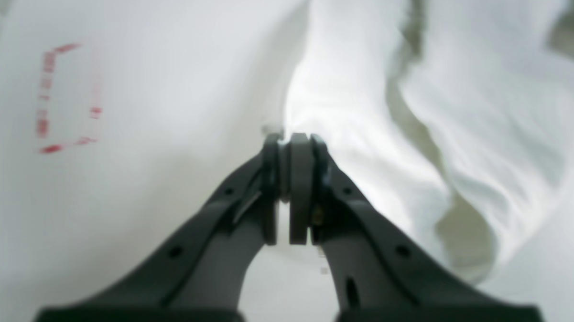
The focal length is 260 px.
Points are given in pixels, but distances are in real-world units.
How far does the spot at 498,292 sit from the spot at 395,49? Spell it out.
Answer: Twenty-one centimetres.
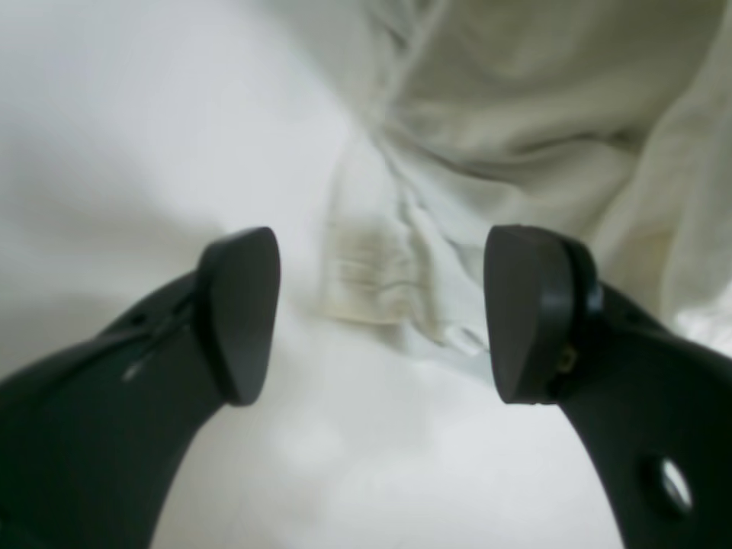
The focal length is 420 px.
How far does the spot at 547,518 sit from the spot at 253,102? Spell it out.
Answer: Twenty-two centimetres.
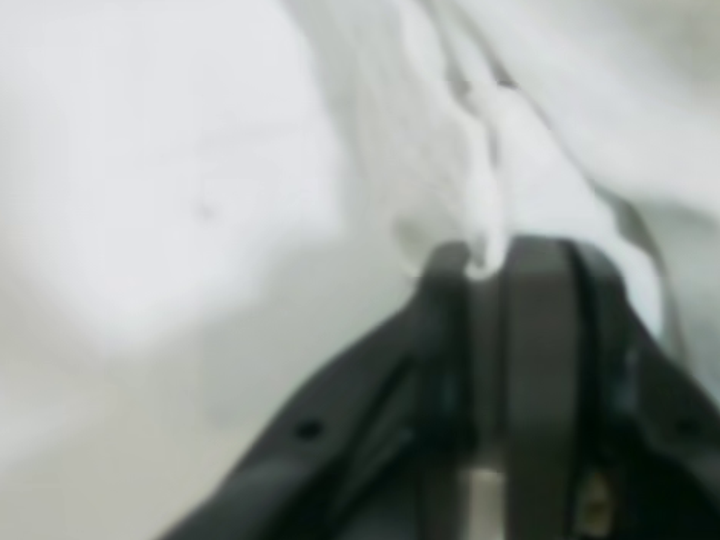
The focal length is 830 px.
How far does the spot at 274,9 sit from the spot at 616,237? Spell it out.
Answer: Six centimetres.
